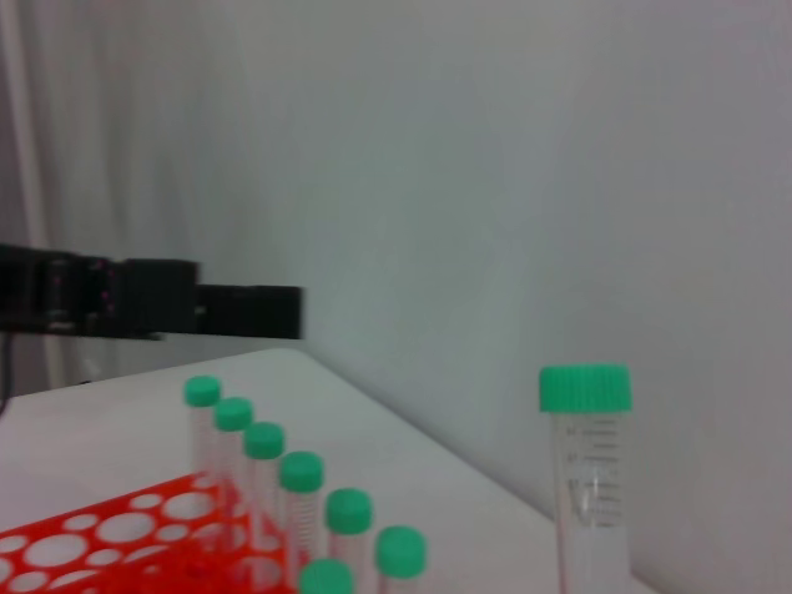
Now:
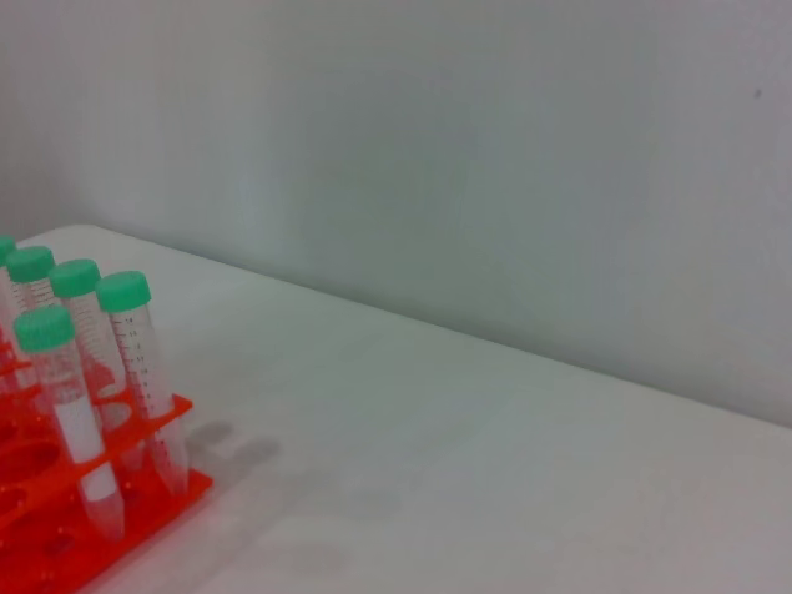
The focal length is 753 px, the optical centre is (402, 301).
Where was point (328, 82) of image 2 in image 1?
[605, 314]
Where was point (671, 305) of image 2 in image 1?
out of view
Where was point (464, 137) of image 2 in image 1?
[756, 420]
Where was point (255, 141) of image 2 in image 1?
[502, 340]
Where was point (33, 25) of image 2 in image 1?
[310, 169]
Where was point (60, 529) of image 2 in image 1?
out of view
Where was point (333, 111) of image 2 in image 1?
[602, 342]
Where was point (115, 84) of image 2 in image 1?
[374, 243]
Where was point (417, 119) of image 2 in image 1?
[702, 382]
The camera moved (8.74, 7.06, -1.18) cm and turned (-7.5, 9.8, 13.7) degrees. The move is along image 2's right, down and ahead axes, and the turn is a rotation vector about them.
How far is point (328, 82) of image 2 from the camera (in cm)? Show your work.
Same point in image 1: (605, 314)
Lens distortion: small
Corrected for the turn = (605, 314) rotated by (7.5, -9.8, -13.7) degrees = (460, 184)
Disparity in x = 460 - 328 = 132 px
Pixels from centre = 460 - 402 = 58 px
Depth = (focal length * move right - pixels from centre * move ahead) / disparity = (753 * 8.74 - 58 * (-1.18)) / 132 = (6581.22 - (-68.44)) / 132 = 6649.66 / 132 = 50.4 cm
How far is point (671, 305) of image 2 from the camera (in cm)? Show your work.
Same point in image 1: out of view, so can't triangulate
Depth by eye ~ 43.6 cm
